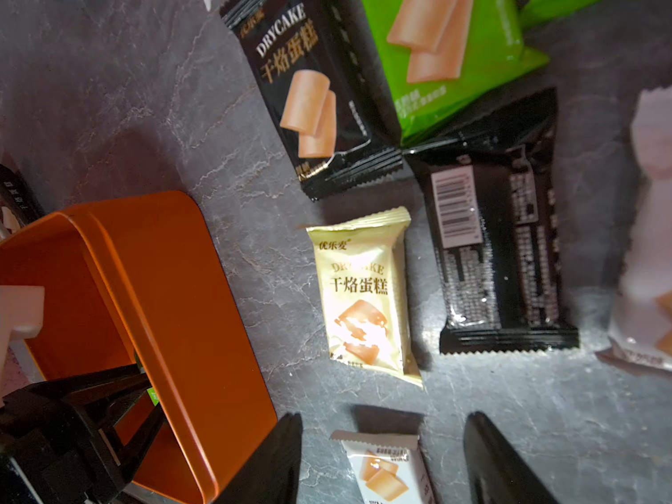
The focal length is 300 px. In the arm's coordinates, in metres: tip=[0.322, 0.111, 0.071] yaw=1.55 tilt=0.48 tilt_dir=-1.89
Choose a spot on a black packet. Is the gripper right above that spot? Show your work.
Black packet: at (291, 34)
Where the gripper would land: (437, 334)
Gap right in the image ≈ -0.060 m
Gap up in the image ≈ 0.119 m
Image right, in the arm's axes = (cos(yaw), sin(yaw)) = (cos(1.55), sin(1.55)) = (0.021, 1.000)
Image up, in the arm's axes = (-sin(yaw), cos(yaw)) = (-1.000, 0.021)
Move = gap right · image right + gap up · image up = -0.060 · (0.021, 1.000) + 0.119 · (-1.000, 0.021) = (-0.120, -0.058) m
New position = tip + move = (0.322, 0.111) + (-0.120, -0.058) = (0.202, 0.053) m
Length of the move = √((-0.120)² + (-0.058)²) = 0.133 m
Lined up (within 0.02 m)? 0.133 ≥ 0.02, so no
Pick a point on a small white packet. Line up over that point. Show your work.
Small white packet: at (386, 459)
Where the gripper would land: (437, 334)
Gap right in the image ≈ -0.020 m
Gap up in the image ≈ -0.073 m
Image right, in the arm's axes = (cos(yaw), sin(yaw)) = (cos(1.55), sin(1.55)) = (0.021, 1.000)
Image up, in the arm's axes = (-sin(yaw), cos(yaw)) = (-1.000, 0.021)
Move = gap right · image right + gap up · image up = -0.020 · (0.021, 1.000) + (-0.073) · (-1.000, 0.021) = (0.073, -0.022) m
New position = tip + move = (0.322, 0.111) + (0.073, -0.022) = (0.395, 0.089) m
Length of the move = √(0.073² + (-0.022)²) = 0.076 m
Lined up to begin with (within 0.02 m)? 0.076 ≥ 0.02, so no
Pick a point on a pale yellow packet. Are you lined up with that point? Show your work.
Pale yellow packet: at (359, 247)
Where the gripper would land: (437, 334)
Gap right in the image ≈ -0.034 m
Gap up in the image ≈ 0.041 m
Image right, in the arm's axes = (cos(yaw), sin(yaw)) = (cos(1.55), sin(1.55)) = (0.021, 1.000)
Image up, in the arm's axes = (-sin(yaw), cos(yaw)) = (-1.000, 0.021)
Move = gap right · image right + gap up · image up = -0.034 · (0.021, 1.000) + 0.041 · (-1.000, 0.021) = (-0.042, -0.033) m
New position = tip + move = (0.322, 0.111) + (-0.042, -0.033) = (0.280, 0.078) m
Length of the move = √((-0.042)² + (-0.033)²) = 0.053 m
Lined up (within 0.02 m)? 0.053 ≥ 0.02, so no
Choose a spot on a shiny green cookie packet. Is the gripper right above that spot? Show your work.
Shiny green cookie packet: at (439, 79)
Where the gripper would land: (437, 334)
Gap right in the image ≈ -0.001 m
Gap up in the image ≈ 0.101 m
Image right, in the arm's axes = (cos(yaw), sin(yaw)) = (cos(1.55), sin(1.55)) = (0.021, 1.000)
Image up, in the arm's axes = (-sin(yaw), cos(yaw)) = (-1.000, 0.021)
Move = gap right · image right + gap up · image up = -0.001 · (0.021, 1.000) + 0.101 · (-1.000, 0.021) = (-0.101, 0.001) m
New position = tip + move = (0.322, 0.111) + (-0.101, 0.001) = (0.221, 0.112) m
Length of the move = √((-0.101)² + 0.001²) = 0.101 m
Lined up (within 0.02 m)? 0.101 ≥ 0.02, so no
